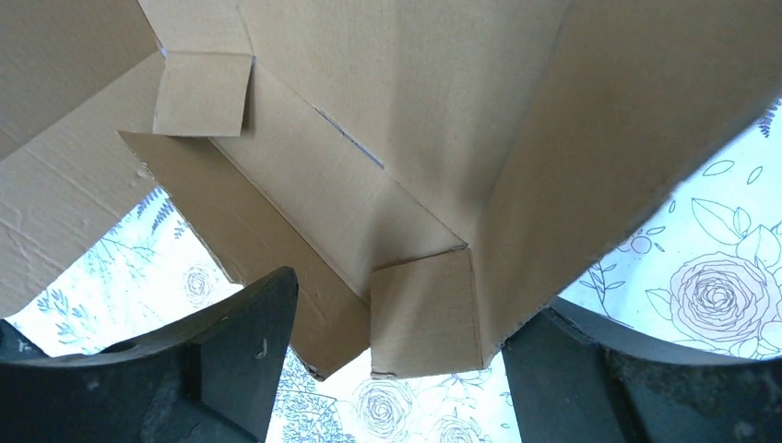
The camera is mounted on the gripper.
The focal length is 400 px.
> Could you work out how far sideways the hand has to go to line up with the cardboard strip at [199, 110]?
10.8 cm left
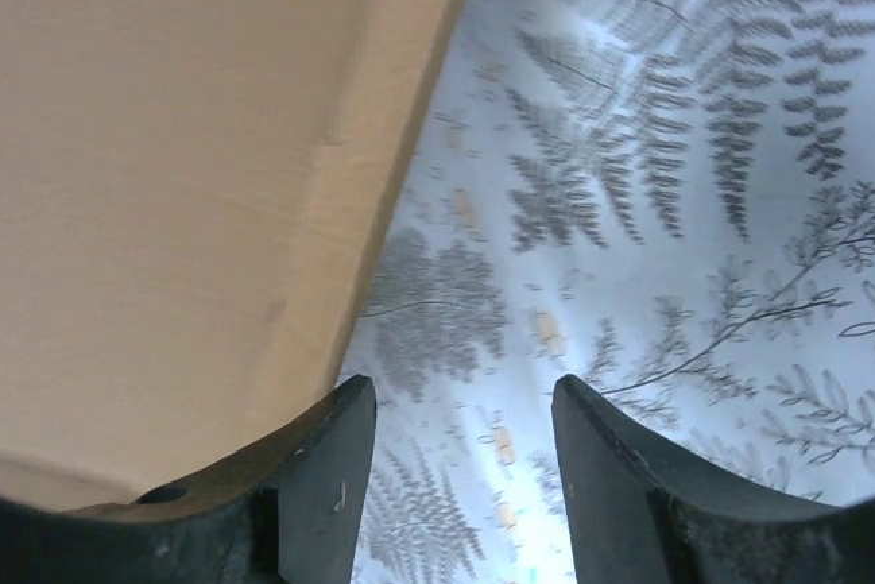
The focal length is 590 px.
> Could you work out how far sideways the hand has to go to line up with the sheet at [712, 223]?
6.1 cm right
